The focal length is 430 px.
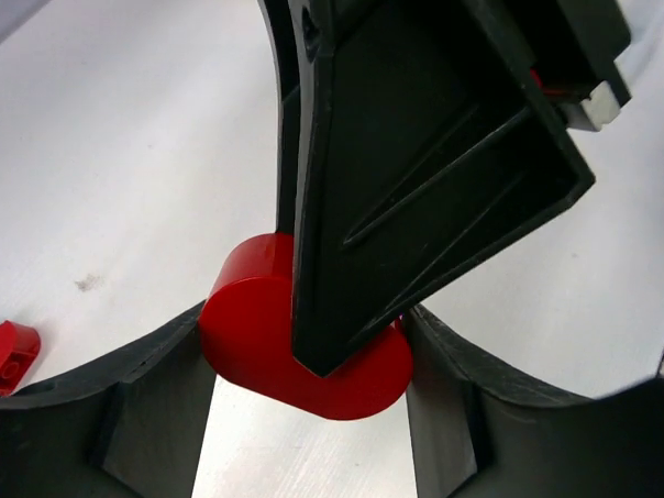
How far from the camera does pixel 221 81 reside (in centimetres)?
43.5

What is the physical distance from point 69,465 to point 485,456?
0.063 meters

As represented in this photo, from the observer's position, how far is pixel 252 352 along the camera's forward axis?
0.119m

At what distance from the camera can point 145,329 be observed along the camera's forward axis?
13.53 inches

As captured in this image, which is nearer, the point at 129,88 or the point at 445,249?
the point at 445,249

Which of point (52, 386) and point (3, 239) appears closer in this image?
point (52, 386)

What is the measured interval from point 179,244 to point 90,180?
11.0cm

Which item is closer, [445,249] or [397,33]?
[397,33]

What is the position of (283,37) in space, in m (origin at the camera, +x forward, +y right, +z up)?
(0.119, -0.013, 0.058)

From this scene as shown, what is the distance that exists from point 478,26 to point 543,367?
332mm

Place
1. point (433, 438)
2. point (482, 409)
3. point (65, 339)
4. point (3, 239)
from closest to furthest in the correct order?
point (482, 409)
point (433, 438)
point (65, 339)
point (3, 239)

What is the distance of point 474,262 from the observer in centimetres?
10.0

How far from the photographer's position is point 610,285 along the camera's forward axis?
36.9cm

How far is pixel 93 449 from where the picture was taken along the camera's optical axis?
0.065m

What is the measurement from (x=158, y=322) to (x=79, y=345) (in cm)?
6.5

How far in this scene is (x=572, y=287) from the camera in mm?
367

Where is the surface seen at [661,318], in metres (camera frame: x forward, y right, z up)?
(0.360, 0.276, -0.058)

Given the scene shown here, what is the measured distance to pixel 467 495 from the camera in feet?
0.250

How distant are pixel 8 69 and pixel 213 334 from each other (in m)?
0.482

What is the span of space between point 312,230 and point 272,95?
14.70 inches

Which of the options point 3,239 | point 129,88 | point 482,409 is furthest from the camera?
point 129,88

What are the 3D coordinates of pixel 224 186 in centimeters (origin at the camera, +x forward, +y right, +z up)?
(39.3, -9.8, 5.7)

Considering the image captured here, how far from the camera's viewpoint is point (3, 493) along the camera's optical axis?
0.051m
